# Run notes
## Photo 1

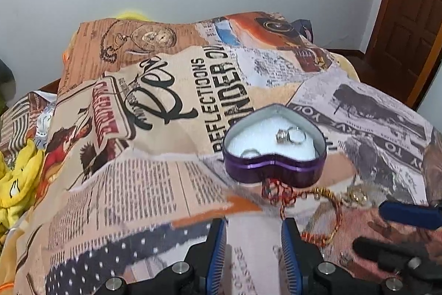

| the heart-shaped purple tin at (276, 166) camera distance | 204 mm |
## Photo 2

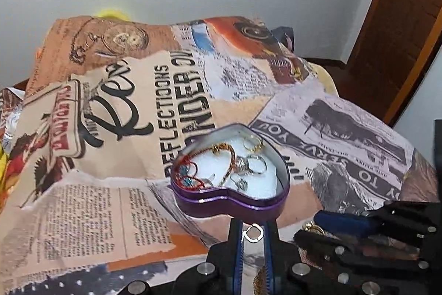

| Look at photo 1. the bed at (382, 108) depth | 324 mm |
